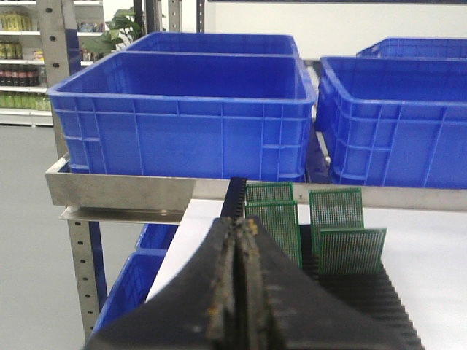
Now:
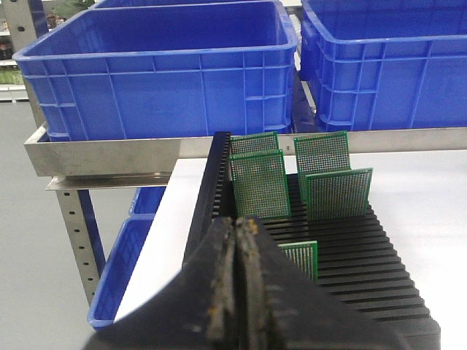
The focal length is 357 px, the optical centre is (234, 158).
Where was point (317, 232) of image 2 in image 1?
[327, 287]
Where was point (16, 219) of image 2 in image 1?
[21, 243]
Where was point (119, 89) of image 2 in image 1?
[142, 128]
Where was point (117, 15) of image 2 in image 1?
[146, 58]
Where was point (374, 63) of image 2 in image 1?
[390, 124]
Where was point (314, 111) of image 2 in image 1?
[328, 163]
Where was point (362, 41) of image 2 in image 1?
[378, 101]
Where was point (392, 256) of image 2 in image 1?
[403, 318]
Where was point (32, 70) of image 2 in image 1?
[63, 105]
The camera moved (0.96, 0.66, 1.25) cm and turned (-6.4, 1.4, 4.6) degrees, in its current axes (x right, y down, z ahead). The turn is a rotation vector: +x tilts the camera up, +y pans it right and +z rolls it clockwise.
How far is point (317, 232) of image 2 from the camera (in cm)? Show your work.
In image 1: (327, 287)
Lens distortion: small
Corrected for the turn = (327, 287) rotated by (6.4, -1.4, -4.6) degrees = (323, 236)
Parallax in x = 323 − 317 = 6 px, too small to triangulate
Estimated depth ≈ 36.3 cm
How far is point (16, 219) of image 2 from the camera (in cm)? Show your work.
In image 1: (21, 243)
Lens distortion: small
Corrected for the turn = (21, 243) rotated by (6.4, -1.4, -4.6) degrees = (20, 220)
Parallax in x = 20 − 16 = 4 px, too small to triangulate
Estimated depth ≈ 177.7 cm
